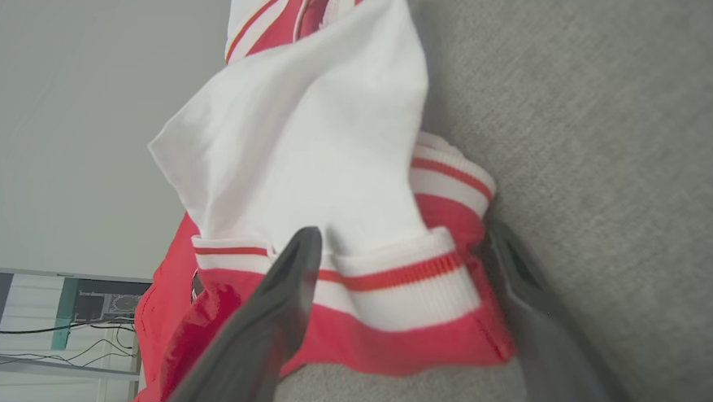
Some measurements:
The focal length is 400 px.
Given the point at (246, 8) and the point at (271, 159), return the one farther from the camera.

The point at (246, 8)

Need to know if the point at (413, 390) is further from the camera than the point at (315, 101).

No

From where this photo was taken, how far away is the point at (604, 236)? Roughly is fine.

7 centimeters

